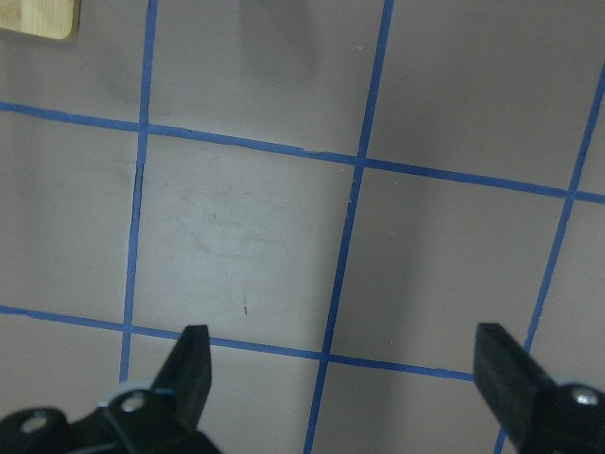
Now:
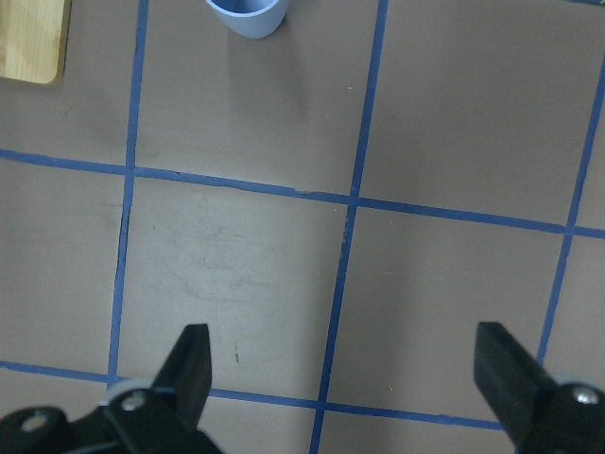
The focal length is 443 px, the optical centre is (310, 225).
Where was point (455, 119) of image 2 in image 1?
[463, 82]
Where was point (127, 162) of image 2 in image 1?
[140, 119]
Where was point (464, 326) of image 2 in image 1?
[464, 286]
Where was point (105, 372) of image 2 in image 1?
[121, 321]
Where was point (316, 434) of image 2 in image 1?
[319, 384]
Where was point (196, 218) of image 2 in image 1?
[207, 175]
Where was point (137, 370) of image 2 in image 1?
[152, 320]
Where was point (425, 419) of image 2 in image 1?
[423, 372]
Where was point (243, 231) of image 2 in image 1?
[253, 189]
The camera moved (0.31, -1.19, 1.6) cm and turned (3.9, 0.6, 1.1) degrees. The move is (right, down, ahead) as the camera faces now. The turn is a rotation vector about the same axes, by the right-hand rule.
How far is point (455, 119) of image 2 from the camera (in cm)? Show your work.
Match in image 1: (463, 82)
Lens distortion: small
With the camera's turn undone = (463, 82) rotated by (-3.9, -0.6, -1.1) degrees = (452, 112)
Parallax in y = 112 - 119 = -7 px, too small to triangulate
Depth by eye ≈ 46.3 cm
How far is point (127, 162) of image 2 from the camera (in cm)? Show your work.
Match in image 1: (140, 119)
Lens distortion: small
With the camera's turn undone = (140, 119) rotated by (-3.9, -0.6, -1.1) degrees = (135, 153)
Parallax in y = 153 - 162 = -9 px, too small to triangulate
Depth by eye ≈ 46.5 cm
